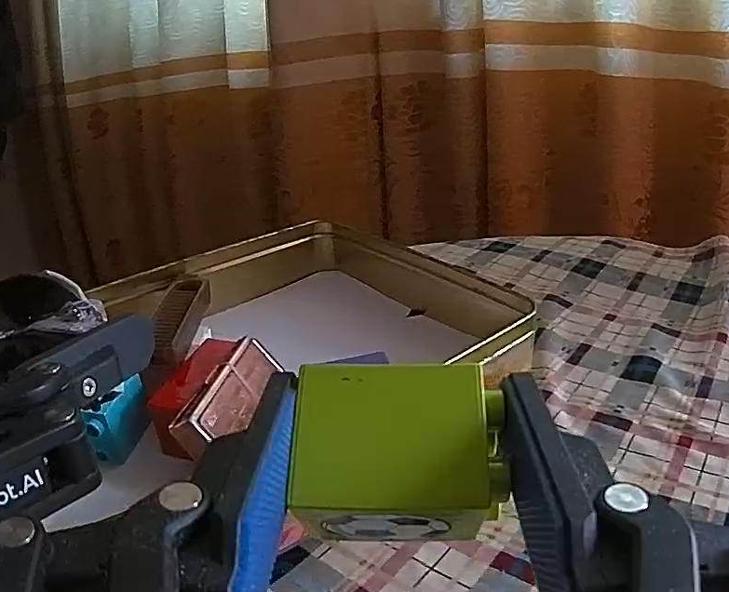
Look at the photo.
**Tell me how far into the scene the spot at pixel [727, 522] sits, measured from the camera. In inches, please. Return JSON.**
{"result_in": 7.6}

**Where in the image can you see the teal block? Return JSON.**
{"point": [117, 423]}

**Give the pixel coordinates of the tray. Return JSON.**
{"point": [485, 302]}

**Which is the more faraway one, the spot at pixel [726, 353] or the lime green toy block? Return JSON.**
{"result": "spot at pixel [726, 353]"}

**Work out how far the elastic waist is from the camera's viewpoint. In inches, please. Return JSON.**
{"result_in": null}

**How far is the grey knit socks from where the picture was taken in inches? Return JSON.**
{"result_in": null}

**Is the spot at pixel [529, 164] in front of the copper-coloured case, as seen from the camera? Return JSON.**
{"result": false}

